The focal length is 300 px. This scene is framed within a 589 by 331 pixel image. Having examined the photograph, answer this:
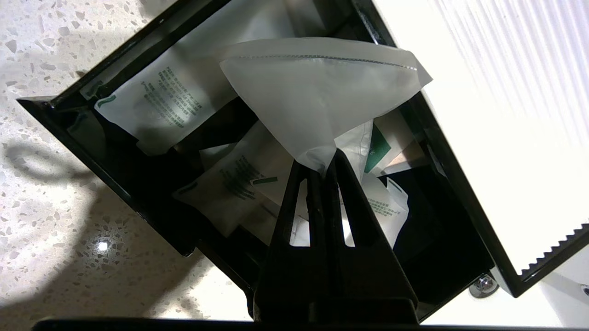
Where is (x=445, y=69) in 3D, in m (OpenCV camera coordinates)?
(0.061, -0.041, 0.121)

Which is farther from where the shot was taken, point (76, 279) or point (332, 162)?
point (76, 279)

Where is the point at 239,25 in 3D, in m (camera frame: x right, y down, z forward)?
(-0.025, -0.065, 0.136)

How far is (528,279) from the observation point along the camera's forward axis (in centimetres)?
15.7

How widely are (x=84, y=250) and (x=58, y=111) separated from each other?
4.10 inches

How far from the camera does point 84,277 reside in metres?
0.183

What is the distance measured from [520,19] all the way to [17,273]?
0.941 feet

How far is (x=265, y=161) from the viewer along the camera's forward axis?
0.150m

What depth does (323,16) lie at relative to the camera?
143 millimetres

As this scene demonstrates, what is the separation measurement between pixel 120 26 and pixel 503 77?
0.181 meters

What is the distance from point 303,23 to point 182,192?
0.100 meters

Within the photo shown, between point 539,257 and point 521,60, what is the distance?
0.349 feet

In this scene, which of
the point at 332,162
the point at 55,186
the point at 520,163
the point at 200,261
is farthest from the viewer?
the point at 200,261

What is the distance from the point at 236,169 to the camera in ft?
0.496

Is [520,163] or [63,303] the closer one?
[520,163]

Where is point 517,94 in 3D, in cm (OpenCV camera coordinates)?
(9.9, -3.4, 13.2)

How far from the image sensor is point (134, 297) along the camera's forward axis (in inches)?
7.62

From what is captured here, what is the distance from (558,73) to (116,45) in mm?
212

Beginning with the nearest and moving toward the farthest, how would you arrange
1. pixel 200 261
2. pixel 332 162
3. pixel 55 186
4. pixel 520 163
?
pixel 332 162 → pixel 520 163 → pixel 55 186 → pixel 200 261

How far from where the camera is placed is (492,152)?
5.41 inches

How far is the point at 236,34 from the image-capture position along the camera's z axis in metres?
0.137

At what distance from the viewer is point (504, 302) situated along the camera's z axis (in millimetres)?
463

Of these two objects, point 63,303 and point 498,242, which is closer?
point 498,242
